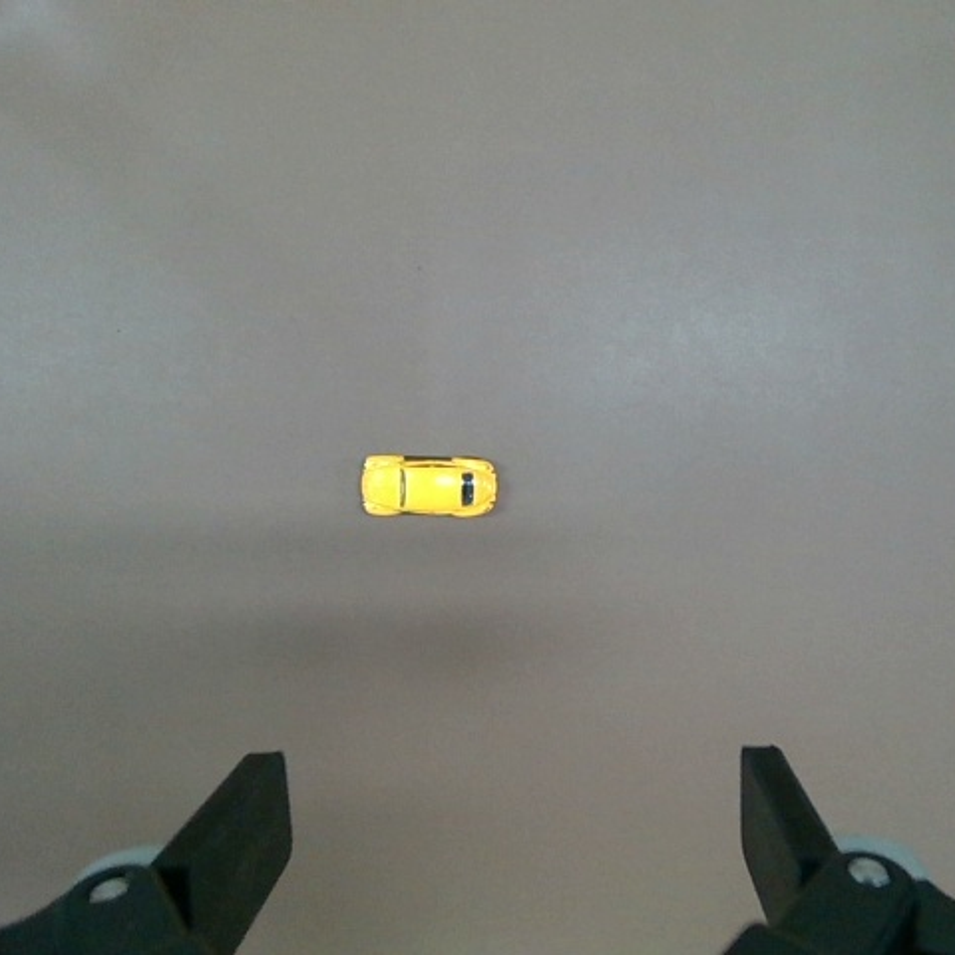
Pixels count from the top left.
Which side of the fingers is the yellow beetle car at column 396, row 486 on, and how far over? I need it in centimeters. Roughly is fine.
11 left
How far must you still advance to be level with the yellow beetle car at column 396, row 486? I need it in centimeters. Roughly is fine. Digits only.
42
